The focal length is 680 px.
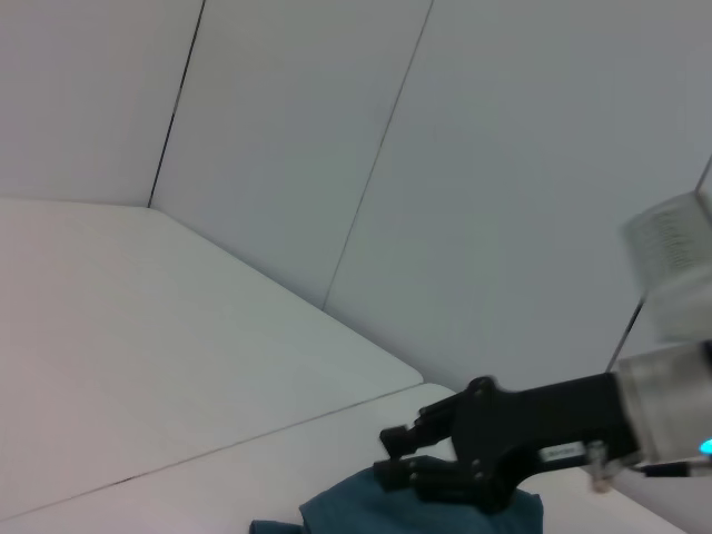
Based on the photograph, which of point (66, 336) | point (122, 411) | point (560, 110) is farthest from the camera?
point (560, 110)

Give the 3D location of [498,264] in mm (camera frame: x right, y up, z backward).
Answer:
(189, 9, -856)

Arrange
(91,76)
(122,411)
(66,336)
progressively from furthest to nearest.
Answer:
1. (91,76)
2. (66,336)
3. (122,411)

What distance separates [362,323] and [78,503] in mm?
561

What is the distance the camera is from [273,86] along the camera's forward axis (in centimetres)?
104.2

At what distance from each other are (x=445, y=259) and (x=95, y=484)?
54.4 cm

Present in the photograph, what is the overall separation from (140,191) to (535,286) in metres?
0.69

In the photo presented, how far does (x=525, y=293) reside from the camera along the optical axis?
838mm

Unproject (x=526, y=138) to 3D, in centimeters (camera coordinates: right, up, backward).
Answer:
(21.7, 16.3, -83.0)

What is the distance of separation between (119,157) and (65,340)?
523 millimetres

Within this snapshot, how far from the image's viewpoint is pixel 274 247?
105.5 cm

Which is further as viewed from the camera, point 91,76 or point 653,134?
point 91,76

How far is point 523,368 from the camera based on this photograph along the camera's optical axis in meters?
0.84

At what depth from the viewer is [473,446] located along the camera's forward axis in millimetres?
403

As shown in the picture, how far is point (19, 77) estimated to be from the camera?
3.015 feet

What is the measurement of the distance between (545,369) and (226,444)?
1.395ft

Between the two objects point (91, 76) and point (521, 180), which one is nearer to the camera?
point (521, 180)

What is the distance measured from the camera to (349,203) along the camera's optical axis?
97.7 cm

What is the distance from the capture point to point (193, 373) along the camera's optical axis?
676 millimetres

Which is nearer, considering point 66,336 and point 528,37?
point 66,336

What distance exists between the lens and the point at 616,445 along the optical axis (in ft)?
1.22

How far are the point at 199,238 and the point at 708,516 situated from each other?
0.80 m

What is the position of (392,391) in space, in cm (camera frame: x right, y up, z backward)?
(5.1, -14.2, -80.3)
